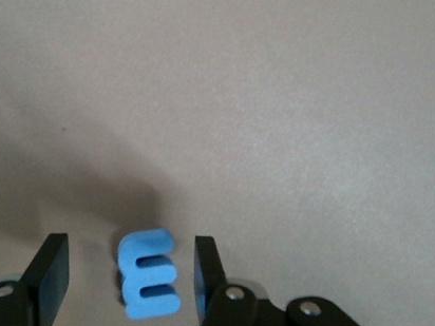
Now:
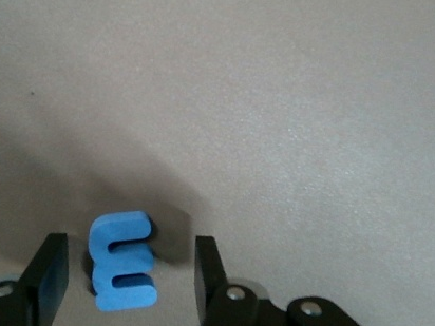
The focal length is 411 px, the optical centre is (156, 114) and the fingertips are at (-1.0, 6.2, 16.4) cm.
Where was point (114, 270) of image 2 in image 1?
[141, 282]
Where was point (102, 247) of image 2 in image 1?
[131, 261]
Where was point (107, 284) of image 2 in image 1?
[135, 294]
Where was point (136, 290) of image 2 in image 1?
[161, 299]
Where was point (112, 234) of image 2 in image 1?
[140, 250]
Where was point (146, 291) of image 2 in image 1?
[170, 300]
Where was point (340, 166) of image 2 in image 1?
[338, 181]
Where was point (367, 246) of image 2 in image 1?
[366, 251]
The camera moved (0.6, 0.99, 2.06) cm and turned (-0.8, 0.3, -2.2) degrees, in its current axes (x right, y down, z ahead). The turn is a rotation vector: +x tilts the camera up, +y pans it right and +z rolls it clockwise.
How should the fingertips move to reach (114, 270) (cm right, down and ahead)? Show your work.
Match in image 1: (141, 282)
Lens distortion: small
Without the rotation = (141, 282) rotated by (0.8, -0.3, 2.2) degrees = (133, 275)
Parallax in x = 133 - 114 = 19 px
Pixels from centre = 133 - 156 = -23 px
Depth = (focal length * move right - pixels from centre * move ahead) / parallax = (411 * 0.6 - (-23) * 2.06) / 19 = (246.6 - (-47.38)) / 19 = 293.98 / 19 = 15.5 cm
Right of the camera = (x - centre x) * depth / focal length = (114 - 156) * 15.5 / 411 = -1.6 cm
Down from the camera = (y - centre y) * depth / focal length = (270 - 114) * 15.5 / 411 = 5.9 cm
Offset = (right, down, depth) - fingertips = (-1.6, 5.9, 15.5) - (-1.0, 6.2, 16.4) = (-0.6, -0.3, -0.9) cm
Would closing now pinch that exact spot? yes
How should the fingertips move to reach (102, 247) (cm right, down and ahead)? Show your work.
Match in image 1: (131, 261)
Lens distortion: small
Without the rotation = (131, 261) rotated by (0.8, -0.3, 2.2) degrees = (123, 254)
Parallax in x = 123 - 102 = 21 px
Pixels from centre = 123 - 156 = -33 px
Depth = (focal length * move right - pixels from centre * move ahead) / parallax = (411 * 0.6 - (-33) * 2.06) / 21 = (246.6 - (-67.98)) / 21 = 314.58 / 21 = 15.0 cm
Right of the camera = (x - centre x) * depth / focal length = (102 - 156) * 15.0 / 411 = -2.0 cm
Down from the camera = (y - centre y) * depth / focal length = (247 - 114) * 15.0 / 411 = 4.9 cm
Offset = (right, down, depth) - fingertips = (-2.0, 4.9, 15.0) - (-1.0, 6.2, 16.4) = (-1.0, -1.3, -1.4) cm
Would closing now pinch that exact spot? maybe
